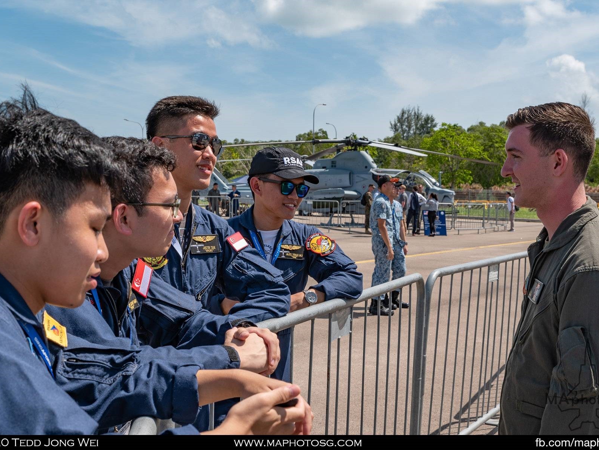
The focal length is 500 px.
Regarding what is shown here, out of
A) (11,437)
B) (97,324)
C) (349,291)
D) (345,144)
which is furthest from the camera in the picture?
(345,144)

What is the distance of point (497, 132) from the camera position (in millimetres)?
68599

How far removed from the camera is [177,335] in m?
2.19

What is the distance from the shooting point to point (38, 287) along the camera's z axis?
1204 millimetres

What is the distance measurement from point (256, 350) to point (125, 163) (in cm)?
86

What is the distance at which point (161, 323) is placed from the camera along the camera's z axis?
2.16 m

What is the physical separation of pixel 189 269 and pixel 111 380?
1.18 m

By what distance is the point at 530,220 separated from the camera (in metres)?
33.4

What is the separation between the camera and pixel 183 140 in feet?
9.77

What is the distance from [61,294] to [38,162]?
32 centimetres

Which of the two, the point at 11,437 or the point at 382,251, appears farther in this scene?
the point at 382,251

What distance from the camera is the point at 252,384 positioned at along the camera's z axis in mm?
1538

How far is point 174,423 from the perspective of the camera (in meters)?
1.75

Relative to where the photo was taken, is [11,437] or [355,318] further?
[355,318]

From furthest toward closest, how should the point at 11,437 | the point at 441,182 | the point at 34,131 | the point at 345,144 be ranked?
the point at 441,182 → the point at 345,144 → the point at 34,131 → the point at 11,437

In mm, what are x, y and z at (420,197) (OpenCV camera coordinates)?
(5094, -1141, 21222)

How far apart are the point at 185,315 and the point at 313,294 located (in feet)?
2.85

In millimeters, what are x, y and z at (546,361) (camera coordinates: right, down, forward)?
(1022, 563, 2090)

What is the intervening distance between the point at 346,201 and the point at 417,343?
899 inches

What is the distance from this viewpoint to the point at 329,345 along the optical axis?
8.83ft

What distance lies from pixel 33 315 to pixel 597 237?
6.77 feet

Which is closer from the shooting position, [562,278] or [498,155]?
[562,278]

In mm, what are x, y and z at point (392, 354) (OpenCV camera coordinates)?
(986, 1375, 5347)
